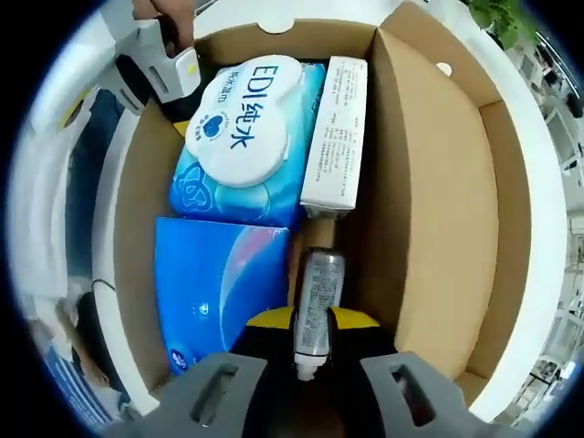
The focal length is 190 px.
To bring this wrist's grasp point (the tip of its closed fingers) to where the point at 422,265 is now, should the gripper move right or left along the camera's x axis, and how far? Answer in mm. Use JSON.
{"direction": "right", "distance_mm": 37}

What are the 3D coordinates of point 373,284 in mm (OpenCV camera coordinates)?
(36, 32, 91)

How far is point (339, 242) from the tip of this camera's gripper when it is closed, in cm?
4.8

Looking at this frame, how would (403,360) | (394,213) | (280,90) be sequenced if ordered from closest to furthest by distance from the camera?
(403,360) → (394,213) → (280,90)

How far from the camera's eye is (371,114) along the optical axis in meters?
0.106

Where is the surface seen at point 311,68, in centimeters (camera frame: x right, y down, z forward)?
(0.6, -11.7, 11.4)

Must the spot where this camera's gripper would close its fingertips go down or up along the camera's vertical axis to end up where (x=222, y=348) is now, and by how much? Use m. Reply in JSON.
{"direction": "down", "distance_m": 0.023}

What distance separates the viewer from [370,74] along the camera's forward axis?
0.106 meters

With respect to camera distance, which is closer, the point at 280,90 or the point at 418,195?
the point at 418,195

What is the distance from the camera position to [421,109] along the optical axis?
7.4 centimetres

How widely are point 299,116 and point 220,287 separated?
0.112 meters

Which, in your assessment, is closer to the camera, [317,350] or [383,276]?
[383,276]

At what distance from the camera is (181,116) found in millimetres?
106

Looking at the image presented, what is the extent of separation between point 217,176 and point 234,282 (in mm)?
60

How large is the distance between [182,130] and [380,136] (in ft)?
0.477

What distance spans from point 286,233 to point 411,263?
6.5 cm

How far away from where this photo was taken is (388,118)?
0.085 meters

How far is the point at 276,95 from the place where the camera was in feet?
0.337

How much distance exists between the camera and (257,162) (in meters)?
0.099

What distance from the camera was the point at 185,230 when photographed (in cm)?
10.3

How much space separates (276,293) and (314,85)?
0.138 metres

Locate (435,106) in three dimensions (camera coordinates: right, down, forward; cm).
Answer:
(7.8, -6.8, 7.9)

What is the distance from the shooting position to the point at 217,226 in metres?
0.102

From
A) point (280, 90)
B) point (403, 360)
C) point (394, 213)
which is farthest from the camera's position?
point (280, 90)

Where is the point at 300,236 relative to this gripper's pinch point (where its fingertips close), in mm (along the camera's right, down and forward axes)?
(-14, -43, 26)

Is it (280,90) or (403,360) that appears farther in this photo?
(280,90)

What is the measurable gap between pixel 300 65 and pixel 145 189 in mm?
145
